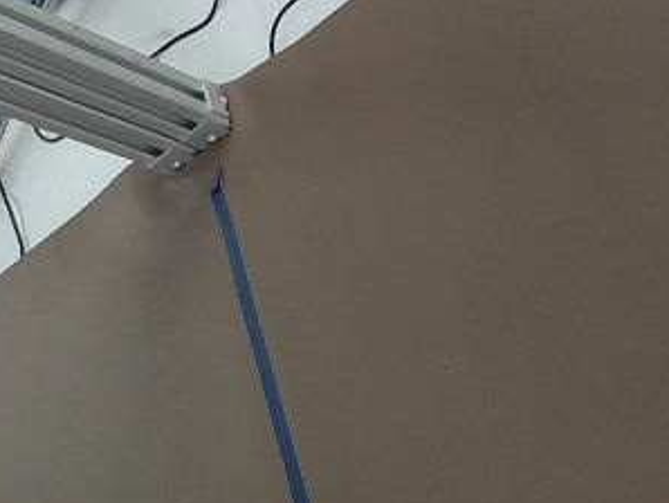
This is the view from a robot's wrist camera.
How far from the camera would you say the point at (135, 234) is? 70.0 cm.
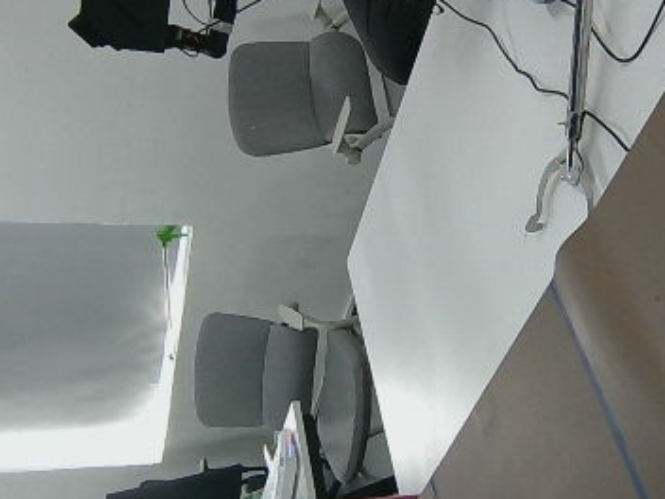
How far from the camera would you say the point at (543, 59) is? 106.6 cm.
